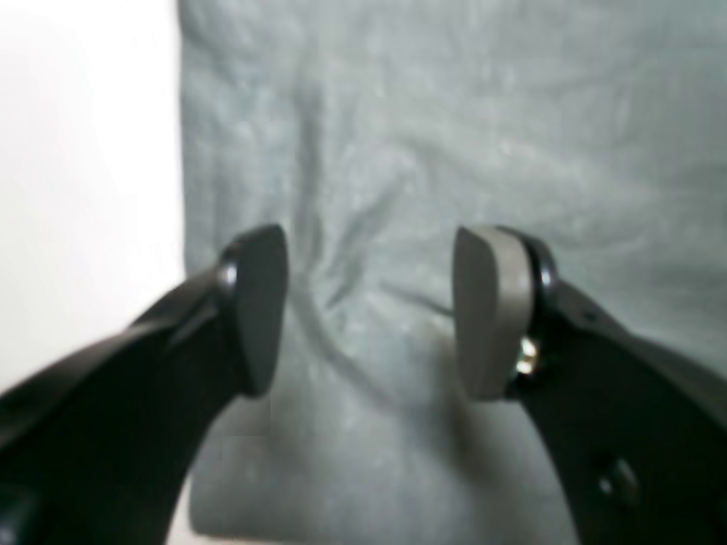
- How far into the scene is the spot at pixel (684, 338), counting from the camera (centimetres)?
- 17.2 centimetres
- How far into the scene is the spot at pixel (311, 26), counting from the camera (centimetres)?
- 18.3 centimetres
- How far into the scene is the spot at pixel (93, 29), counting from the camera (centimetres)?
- 18.9 centimetres
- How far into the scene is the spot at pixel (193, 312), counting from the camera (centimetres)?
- 7.9 centimetres
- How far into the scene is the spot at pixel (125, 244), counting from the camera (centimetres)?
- 19.3 centimetres
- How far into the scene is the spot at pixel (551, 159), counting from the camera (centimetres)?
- 18.0 centimetres
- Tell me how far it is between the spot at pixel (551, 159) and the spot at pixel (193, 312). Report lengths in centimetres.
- 16.4 centimetres
